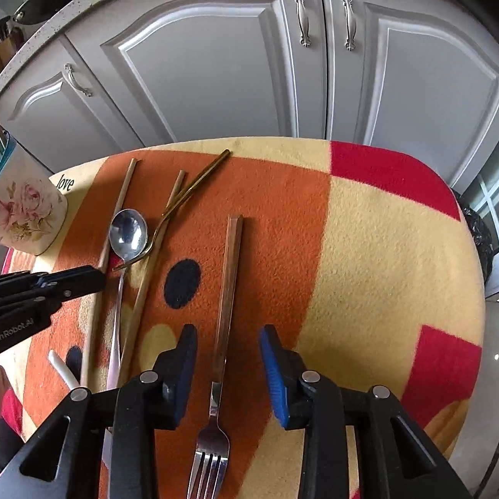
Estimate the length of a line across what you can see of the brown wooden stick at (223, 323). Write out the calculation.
True size: about 11.5 cm
Edge pixels: (217, 382), (236, 215)
Size in pixels = sqrt((236 - 217)^2 + (382 - 215)^2) = 168 px
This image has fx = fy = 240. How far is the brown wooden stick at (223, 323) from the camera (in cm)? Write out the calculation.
Depth = focal length * true size / size in pixels = 240 * 11.5 / 168 = 16.4 cm
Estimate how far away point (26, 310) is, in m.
0.093
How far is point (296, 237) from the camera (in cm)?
15.7
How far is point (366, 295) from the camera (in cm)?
13.2
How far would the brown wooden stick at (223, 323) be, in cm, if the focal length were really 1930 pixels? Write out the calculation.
Depth = focal length * true size / size in pixels = 1930 * 11.5 / 168 = 132.1 cm
